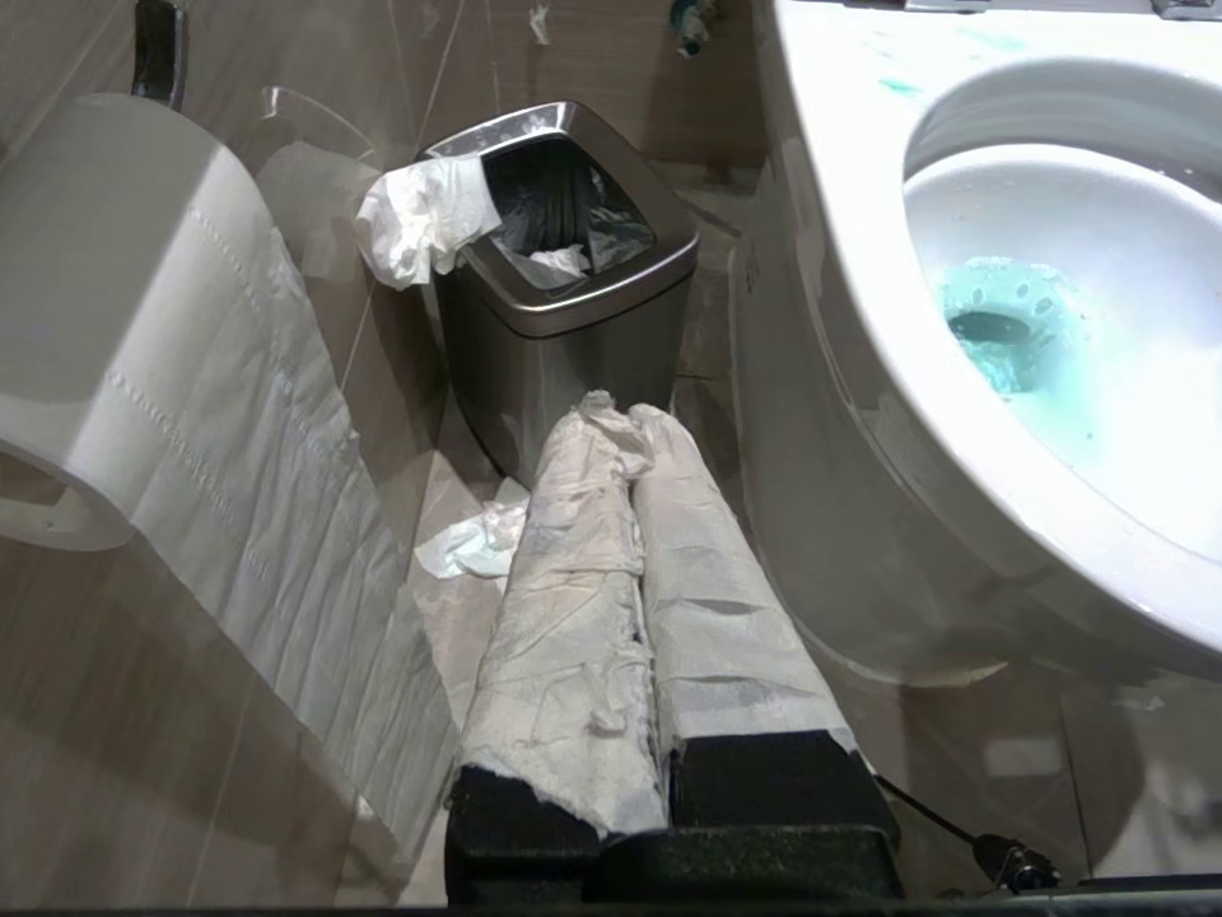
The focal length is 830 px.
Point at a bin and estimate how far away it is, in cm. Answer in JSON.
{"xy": [554, 335], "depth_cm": 64.5}
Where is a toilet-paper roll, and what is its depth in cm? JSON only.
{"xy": [101, 341], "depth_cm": 20.4}
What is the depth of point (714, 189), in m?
1.166
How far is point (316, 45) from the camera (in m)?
0.494
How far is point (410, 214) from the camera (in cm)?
65.0
